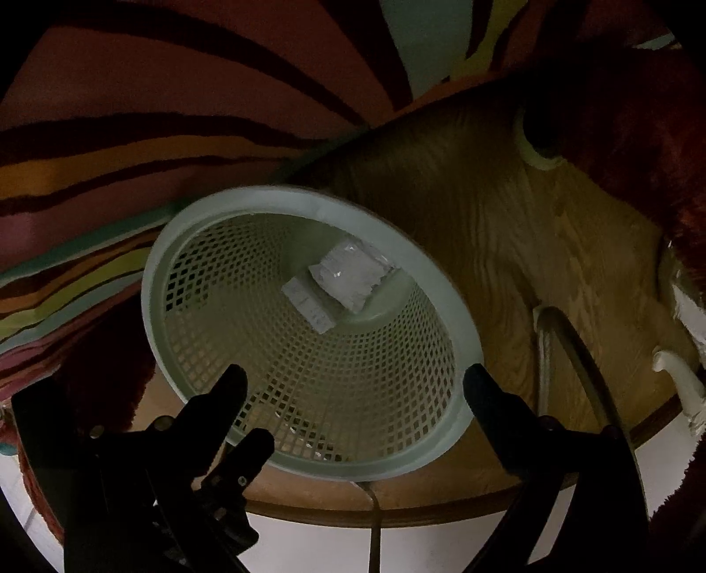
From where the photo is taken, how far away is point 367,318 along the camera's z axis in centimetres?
34.7

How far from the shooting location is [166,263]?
5.81 inches

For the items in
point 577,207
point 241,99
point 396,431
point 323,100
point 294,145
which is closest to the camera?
point 241,99

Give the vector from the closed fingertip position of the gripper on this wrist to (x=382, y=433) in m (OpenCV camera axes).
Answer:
(0.022, 0.087, 0.084)

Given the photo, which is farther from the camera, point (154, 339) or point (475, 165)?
point (475, 165)

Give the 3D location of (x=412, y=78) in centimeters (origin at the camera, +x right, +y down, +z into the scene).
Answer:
(3.1, -11.6, 11.2)

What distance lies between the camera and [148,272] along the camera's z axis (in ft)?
0.466

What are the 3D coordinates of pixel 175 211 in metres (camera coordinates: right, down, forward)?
(-0.111, -0.049, 0.135)

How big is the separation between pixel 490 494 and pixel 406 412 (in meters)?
0.673

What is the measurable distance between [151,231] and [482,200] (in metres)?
0.341

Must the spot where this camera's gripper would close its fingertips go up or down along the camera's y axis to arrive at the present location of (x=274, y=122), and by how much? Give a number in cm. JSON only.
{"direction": "up", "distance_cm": 11.7}

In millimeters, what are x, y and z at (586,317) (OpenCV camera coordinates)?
(380, 43, 325)

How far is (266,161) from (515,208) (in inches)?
11.78

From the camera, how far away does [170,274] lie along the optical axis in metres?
0.163

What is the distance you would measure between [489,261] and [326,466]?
12.06 inches

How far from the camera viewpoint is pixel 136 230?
0.361 ft

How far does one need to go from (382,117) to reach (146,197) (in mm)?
159

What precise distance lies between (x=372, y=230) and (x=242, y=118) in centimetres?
7.5

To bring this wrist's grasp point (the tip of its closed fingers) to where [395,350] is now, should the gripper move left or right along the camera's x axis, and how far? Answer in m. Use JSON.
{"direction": "right", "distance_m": 0.042}

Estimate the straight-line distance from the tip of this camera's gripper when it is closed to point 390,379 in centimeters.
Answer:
14.4

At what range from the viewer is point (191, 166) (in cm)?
10.3

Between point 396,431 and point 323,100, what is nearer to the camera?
point 323,100

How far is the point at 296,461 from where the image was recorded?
20.6cm

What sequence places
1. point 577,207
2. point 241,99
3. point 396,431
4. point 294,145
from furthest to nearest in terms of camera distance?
point 577,207, point 396,431, point 294,145, point 241,99

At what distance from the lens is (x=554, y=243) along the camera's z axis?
0.978ft

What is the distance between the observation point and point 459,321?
0.119 meters

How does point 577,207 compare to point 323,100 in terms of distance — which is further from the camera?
point 577,207
